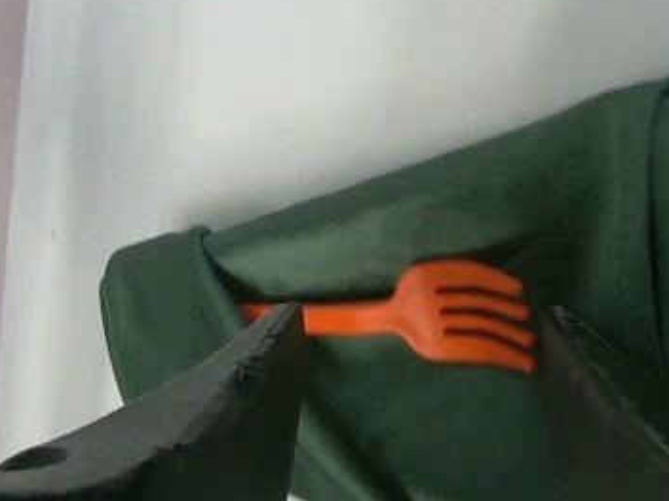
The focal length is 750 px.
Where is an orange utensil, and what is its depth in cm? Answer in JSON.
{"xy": [457, 310], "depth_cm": 15.7}
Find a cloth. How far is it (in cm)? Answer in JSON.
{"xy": [620, 202], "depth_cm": 12.0}
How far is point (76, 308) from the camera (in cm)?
41.3
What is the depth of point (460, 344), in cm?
15.5
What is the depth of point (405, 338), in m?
0.168
